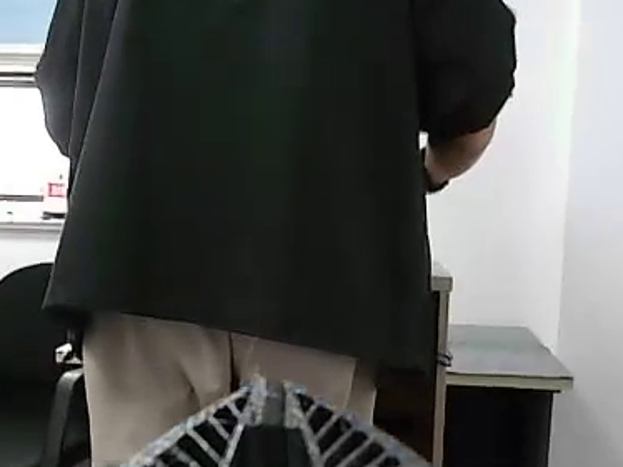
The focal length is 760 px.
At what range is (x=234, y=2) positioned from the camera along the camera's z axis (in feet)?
2.480

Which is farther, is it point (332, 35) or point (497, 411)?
point (497, 411)

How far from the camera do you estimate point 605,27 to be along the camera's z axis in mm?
1806

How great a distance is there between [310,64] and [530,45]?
1.439 metres

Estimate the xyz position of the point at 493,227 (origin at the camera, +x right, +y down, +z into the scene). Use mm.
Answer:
(497, -15, 2066)

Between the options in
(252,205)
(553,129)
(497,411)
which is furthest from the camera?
(553,129)

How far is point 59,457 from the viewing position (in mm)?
1770

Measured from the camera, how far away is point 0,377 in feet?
7.245

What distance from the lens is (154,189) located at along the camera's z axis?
0.758 metres

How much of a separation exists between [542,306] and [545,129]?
1.547 feet

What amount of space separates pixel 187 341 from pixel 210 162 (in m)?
0.211

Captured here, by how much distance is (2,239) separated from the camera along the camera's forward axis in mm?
2406

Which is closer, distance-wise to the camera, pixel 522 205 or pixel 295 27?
pixel 295 27

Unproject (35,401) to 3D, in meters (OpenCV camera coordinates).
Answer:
(-0.804, 0.489, 2.200)

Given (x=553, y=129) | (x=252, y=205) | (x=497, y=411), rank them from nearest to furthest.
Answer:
(x=252, y=205) < (x=497, y=411) < (x=553, y=129)

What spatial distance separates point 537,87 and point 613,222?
468mm

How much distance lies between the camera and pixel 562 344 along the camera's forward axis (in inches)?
78.45

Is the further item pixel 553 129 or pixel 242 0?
pixel 553 129

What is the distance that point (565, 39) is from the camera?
2002 millimetres

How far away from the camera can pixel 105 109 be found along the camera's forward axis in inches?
30.31

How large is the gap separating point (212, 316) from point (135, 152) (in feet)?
0.587

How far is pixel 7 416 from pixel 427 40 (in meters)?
1.741

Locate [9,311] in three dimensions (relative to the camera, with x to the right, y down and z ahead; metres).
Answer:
(-0.889, 0.228, 2.229)
